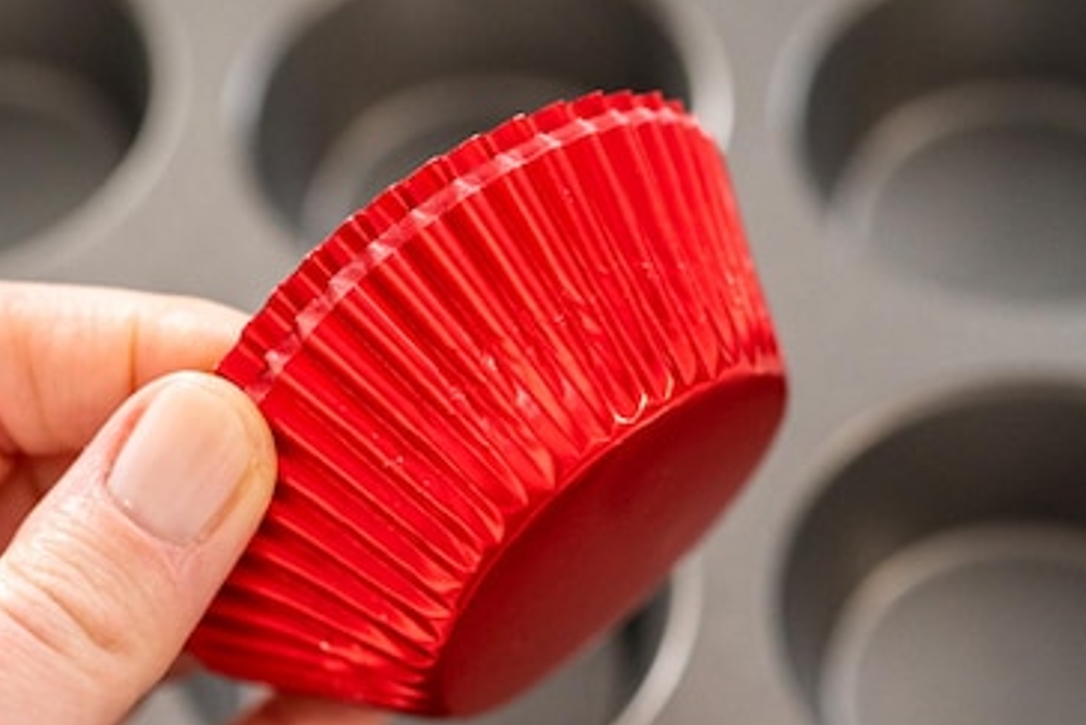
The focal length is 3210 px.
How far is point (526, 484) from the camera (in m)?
0.308
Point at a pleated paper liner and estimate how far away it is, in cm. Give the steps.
Location: (499, 410)
Edge pixels: (296, 684), (702, 135)
Span in pixels = sqrt((702 - 296)^2 + (684 - 135)^2) = 683 px
Physical span: about 6.6 cm
Distance from the camera = focal length * physical span / span in pixels = 3210 * 6.6 / 683 = 31.0 cm
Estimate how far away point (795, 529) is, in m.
0.392
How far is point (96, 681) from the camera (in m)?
0.308
